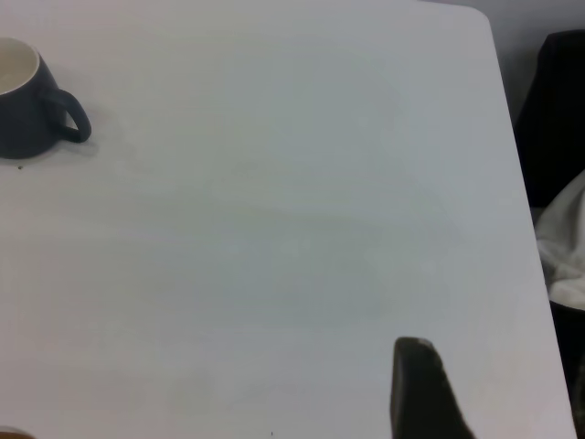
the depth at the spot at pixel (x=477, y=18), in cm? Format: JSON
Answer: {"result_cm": 75.1}
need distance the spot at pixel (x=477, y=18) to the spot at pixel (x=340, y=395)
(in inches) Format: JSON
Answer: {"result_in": 21.5}
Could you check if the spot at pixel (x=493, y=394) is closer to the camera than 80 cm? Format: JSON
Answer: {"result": true}
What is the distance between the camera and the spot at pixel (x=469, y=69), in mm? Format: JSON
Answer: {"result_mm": 697}
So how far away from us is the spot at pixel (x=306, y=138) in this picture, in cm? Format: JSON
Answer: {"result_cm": 61.5}
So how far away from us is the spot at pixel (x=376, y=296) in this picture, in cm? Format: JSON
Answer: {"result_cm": 52.3}
